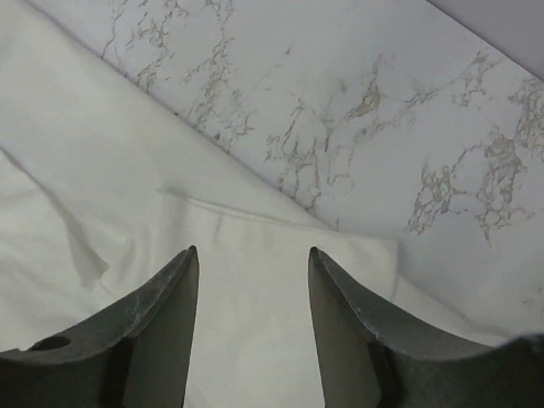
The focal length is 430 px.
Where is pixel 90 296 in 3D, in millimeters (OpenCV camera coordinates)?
(-136, 69, 316)

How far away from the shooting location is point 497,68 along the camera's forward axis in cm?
30.2

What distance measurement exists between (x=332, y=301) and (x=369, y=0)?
281 millimetres

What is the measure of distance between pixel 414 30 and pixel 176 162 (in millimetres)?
199

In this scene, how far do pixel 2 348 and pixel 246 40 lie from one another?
0.30 m

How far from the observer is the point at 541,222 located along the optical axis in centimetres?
28.9

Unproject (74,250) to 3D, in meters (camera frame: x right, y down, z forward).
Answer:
(-0.151, 0.035, 0.321)

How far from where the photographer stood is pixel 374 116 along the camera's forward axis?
308mm

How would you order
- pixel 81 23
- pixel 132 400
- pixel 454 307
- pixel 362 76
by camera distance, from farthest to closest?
pixel 81 23
pixel 362 76
pixel 454 307
pixel 132 400

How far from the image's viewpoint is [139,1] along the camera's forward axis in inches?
13.28

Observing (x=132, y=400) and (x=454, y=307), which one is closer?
(x=132, y=400)

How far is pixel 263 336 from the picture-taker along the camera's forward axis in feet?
0.98

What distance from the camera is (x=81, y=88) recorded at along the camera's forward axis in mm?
335

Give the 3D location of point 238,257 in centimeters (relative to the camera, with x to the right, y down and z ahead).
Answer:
(-2.4, 3.8, 30.7)

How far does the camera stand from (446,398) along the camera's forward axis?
0.05 meters

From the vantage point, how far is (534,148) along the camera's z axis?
0.965 ft

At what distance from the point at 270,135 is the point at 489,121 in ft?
0.50

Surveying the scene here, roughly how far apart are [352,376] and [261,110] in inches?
10.09

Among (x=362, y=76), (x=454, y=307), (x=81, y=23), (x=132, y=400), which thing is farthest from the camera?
(x=81, y=23)

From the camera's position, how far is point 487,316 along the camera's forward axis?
28.6cm

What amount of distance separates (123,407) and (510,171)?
29.9 centimetres

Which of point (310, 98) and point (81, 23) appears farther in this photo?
point (81, 23)

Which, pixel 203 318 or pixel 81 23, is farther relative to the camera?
pixel 81 23
